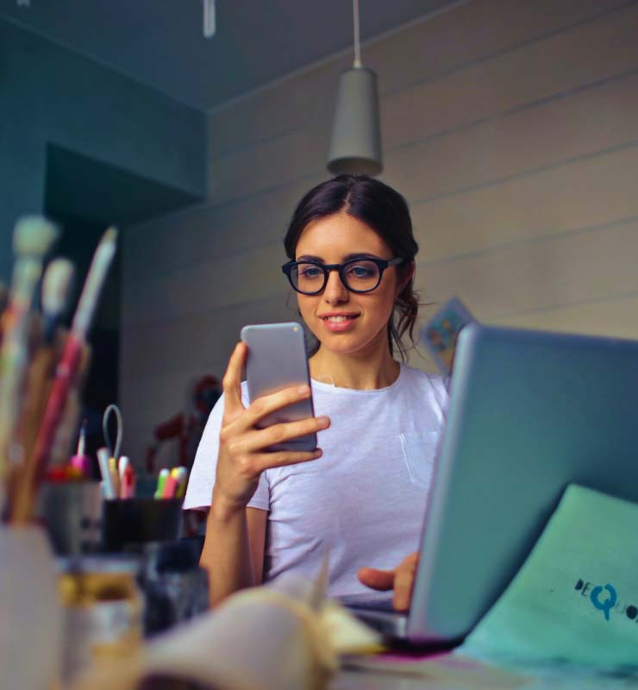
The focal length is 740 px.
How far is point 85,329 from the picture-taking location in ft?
1.59

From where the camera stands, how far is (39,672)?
0.42m

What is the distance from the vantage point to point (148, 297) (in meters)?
4.23

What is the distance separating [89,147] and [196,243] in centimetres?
81

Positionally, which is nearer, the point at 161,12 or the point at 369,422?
the point at 369,422

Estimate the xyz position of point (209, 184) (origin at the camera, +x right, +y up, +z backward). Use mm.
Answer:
(-592, 873, -4039)

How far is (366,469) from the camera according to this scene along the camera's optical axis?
4.36ft

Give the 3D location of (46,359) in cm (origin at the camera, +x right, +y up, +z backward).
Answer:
(-17, -1, -47)

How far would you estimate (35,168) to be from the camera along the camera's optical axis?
3.25 metres

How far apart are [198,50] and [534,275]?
71.5 inches

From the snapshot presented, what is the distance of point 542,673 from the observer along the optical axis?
2.00 ft

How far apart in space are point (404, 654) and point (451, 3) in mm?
3068

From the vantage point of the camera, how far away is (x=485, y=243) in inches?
119

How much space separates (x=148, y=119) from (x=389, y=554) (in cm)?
306

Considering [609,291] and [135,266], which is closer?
[609,291]

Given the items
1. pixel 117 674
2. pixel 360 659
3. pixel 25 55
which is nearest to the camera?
pixel 117 674

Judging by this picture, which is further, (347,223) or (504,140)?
(504,140)

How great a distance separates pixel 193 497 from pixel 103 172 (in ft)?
9.16

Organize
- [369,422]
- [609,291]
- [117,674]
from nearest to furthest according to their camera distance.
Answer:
[117,674]
[369,422]
[609,291]

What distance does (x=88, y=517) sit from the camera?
55cm

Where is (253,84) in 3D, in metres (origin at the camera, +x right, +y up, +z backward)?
(-0.33, 1.31, -3.75)

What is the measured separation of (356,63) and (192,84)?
1358mm

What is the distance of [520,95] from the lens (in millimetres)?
2971
